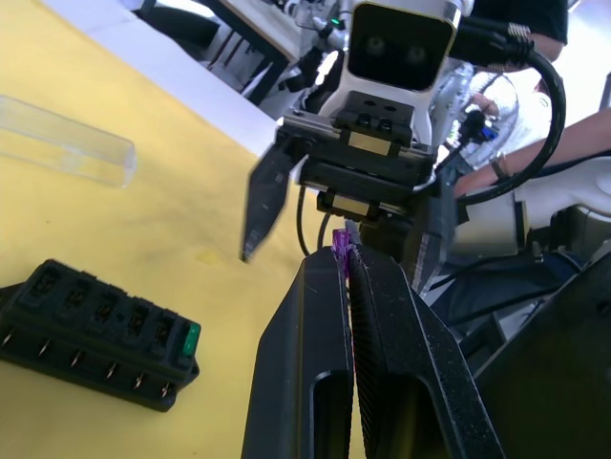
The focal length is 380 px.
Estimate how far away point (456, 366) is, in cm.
6.0
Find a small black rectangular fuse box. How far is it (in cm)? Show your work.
Pixel: (93, 333)
Opposite edges: (81, 385), (114, 286)
Size in the image = √((114 - 81)² + (385 - 286)²) = 104 px
Actual size ≈ 5.0 cm
Depth = focal length · actual size / size in the image = 380 · 5.0 / 104 = 18.3 cm
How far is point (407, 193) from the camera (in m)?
0.186
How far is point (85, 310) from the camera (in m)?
0.187
